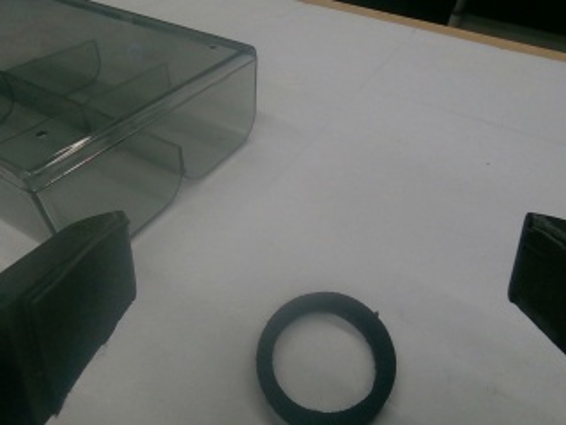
depth order the box located at (66, 114) vs point (563, 124) - farther	Point (563, 124).
